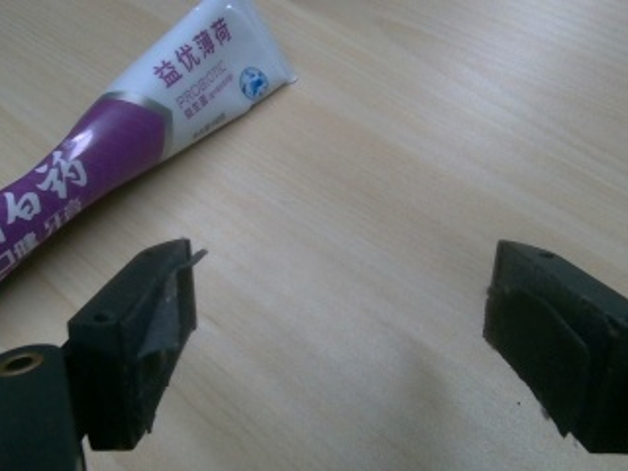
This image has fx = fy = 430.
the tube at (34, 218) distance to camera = 4.5 inches
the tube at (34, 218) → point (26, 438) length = 3.4 inches
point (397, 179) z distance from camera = 6.4 inches
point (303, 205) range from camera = 6.1 inches
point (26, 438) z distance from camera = 1.9 inches
